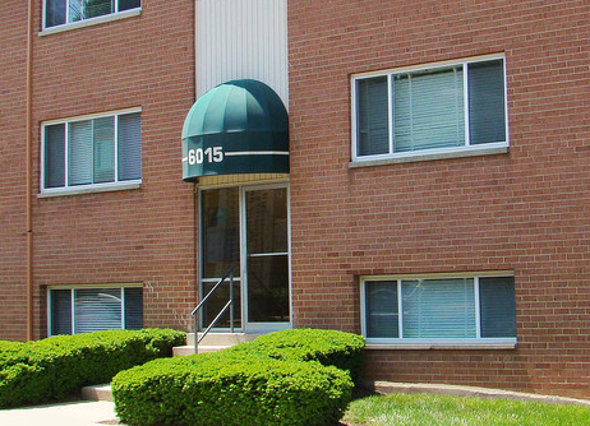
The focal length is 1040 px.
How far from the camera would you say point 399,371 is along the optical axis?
46.1ft

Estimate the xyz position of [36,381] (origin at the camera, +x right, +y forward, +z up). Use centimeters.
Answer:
(-344, 1437, -225)

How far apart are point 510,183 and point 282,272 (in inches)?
163

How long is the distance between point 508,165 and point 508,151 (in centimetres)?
18

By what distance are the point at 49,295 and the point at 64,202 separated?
1712mm

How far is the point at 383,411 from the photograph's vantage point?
12073 mm

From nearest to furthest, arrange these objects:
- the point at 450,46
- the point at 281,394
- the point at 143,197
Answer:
the point at 281,394, the point at 450,46, the point at 143,197

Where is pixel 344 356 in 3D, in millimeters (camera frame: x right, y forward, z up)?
(642, 13558, -1853)

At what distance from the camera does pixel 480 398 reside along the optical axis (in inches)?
501

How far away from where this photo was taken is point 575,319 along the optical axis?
12493mm

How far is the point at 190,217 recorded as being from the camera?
16.3 meters

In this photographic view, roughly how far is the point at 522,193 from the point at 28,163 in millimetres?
9471

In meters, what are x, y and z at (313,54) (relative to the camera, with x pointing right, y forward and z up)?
(0.27, 15.00, 2.30)

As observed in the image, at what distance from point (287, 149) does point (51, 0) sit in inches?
253

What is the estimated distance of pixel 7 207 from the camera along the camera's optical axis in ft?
62.4

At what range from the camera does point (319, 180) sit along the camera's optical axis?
14.8 metres

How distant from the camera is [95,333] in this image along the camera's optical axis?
15899 mm

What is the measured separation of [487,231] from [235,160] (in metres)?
3.75

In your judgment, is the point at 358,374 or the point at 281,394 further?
the point at 358,374

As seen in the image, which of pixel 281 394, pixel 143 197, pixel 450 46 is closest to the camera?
pixel 281 394

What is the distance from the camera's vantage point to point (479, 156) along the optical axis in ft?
43.8

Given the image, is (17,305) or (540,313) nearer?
(540,313)

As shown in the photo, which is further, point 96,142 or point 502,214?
point 96,142
